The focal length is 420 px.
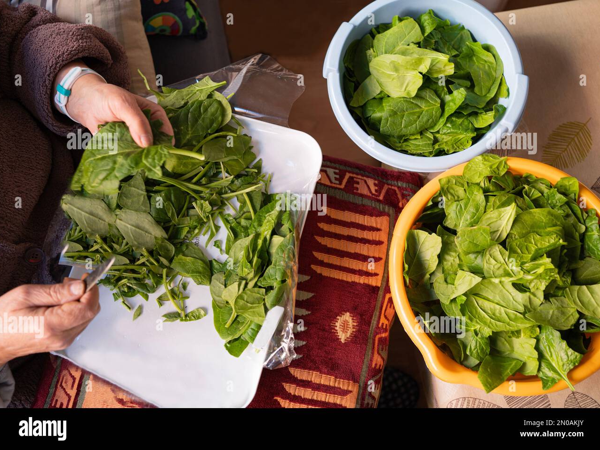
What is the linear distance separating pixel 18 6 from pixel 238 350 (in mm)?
746

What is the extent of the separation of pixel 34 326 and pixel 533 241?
69cm

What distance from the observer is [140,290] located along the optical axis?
689 millimetres

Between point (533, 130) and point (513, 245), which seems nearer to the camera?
point (513, 245)

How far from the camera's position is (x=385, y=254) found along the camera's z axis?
0.83 meters

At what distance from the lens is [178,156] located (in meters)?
0.64

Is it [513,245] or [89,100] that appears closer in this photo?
[513,245]

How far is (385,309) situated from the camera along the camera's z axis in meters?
0.82

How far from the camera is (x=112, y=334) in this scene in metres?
0.70

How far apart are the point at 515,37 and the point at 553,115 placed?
16cm

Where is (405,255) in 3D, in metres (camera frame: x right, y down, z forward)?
(0.16, 0.05, 0.64)

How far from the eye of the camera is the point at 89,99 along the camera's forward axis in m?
0.68

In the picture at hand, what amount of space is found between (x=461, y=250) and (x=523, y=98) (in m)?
0.27

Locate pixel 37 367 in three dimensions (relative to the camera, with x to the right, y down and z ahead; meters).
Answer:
(-0.50, 0.27, 0.81)

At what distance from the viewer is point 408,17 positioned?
72 centimetres

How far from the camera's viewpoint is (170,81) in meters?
0.97

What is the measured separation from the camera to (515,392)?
1.94 ft

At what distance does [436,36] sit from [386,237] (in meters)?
0.37

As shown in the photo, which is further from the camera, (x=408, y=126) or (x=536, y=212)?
(x=408, y=126)

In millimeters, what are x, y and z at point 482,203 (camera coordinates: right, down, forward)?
(254, -30, 591)
